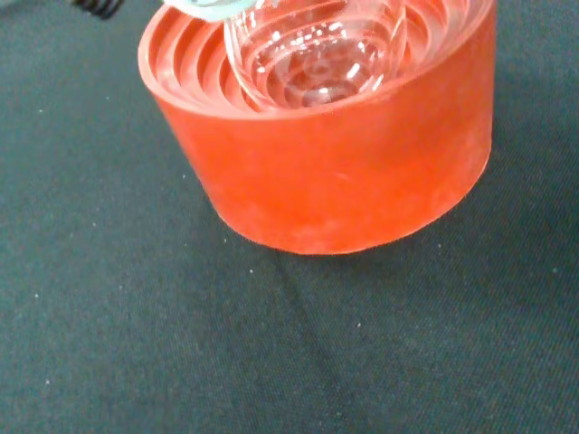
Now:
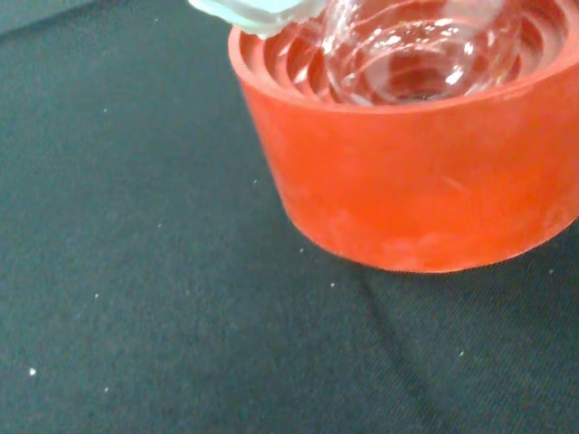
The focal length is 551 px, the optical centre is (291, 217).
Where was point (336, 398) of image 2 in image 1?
[251, 373]
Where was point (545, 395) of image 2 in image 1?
[427, 357]
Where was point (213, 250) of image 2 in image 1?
[144, 245]
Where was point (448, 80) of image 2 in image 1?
[347, 74]
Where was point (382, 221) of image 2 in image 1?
[286, 212]
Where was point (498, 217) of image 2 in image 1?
[386, 202]
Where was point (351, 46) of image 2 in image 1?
[252, 49]
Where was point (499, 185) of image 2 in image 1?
[382, 175]
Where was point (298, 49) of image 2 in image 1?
[207, 51]
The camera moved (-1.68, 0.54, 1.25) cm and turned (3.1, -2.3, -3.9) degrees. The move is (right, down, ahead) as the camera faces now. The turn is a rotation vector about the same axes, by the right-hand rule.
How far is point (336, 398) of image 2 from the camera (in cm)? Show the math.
In image 1: (251, 373)
Lens distortion: small
Corrected for the turn = (251, 373) rotated by (-3.1, 2.3, 3.9) degrees = (261, 403)
Shift in x = 261 - 336 = -75 px
Pixels from centre = 261 - 291 = -30 px
Depth = (focal length * move right - pixels from centre * move ahead) / shift = (551 * (-1.68) - (-30) * 1.25) / (-75) = (-925.68 - (-37.5)) / (-75) = -888.18 / (-75) = 11.8 cm
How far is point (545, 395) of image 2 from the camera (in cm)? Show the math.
In image 1: (427, 357)
Lens distortion: small
Corrected for the turn = (427, 357) rotated by (-3.1, 2.3, 3.9) degrees = (442, 401)
Shift in x = 442 - 545 = -103 px
Pixels from centre = 442 - 291 = 151 px
Depth = (focal length * move right - pixels from centre * move ahead) / shift = (551 * (-1.68) - 151 * 1.25) / (-103) = (-925.68 - 188.75) / (-103) = -1114.43 / (-103) = 10.8 cm
